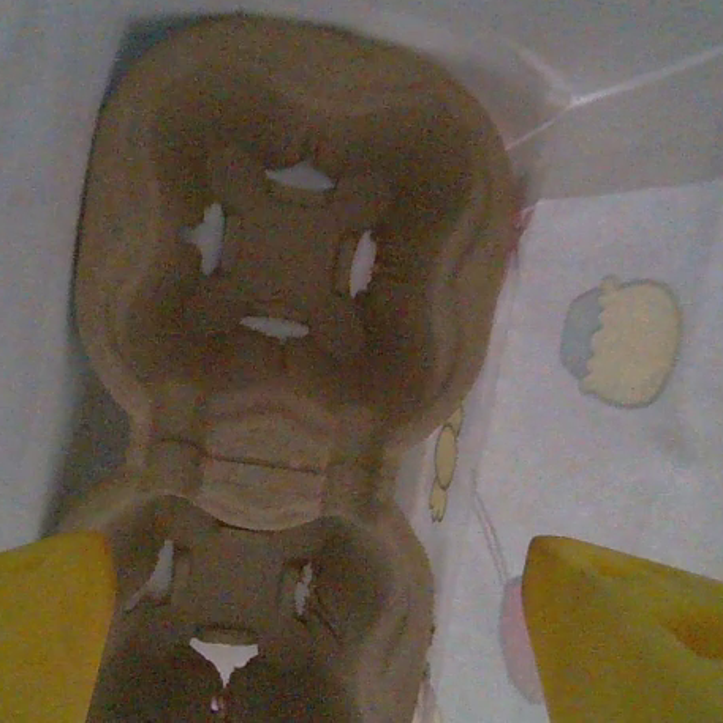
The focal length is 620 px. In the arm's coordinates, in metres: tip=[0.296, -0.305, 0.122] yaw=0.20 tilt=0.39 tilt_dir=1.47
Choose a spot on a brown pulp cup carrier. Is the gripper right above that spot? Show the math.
Brown pulp cup carrier: at (276, 280)
Where the gripper would land: (286, 455)
Gap right in the picture ≈ 0.000 m
Gap up in the picture ≈ 0.044 m
Picture right, in the arm's axes = (cos(yaw), sin(yaw)) = (cos(0.20), sin(0.20)) = (0.980, 0.199)
Picture up, in the arm's axes = (-sin(yaw), cos(yaw)) = (-0.199, 0.980)
Move = gap right × picture right + gap up × picture up = 0.000 × (0.980, 0.199) + 0.044 × (-0.199, 0.980) = (-0.009, 0.043) m
Target = tip + move = (0.296, -0.305) + (-0.009, 0.043) = (0.287, -0.262) m
Distance to move = √((-0.009)² + 0.043²) = 0.044 m
Lined up (within 0.02 m)? 0.044 ≥ 0.02, so no
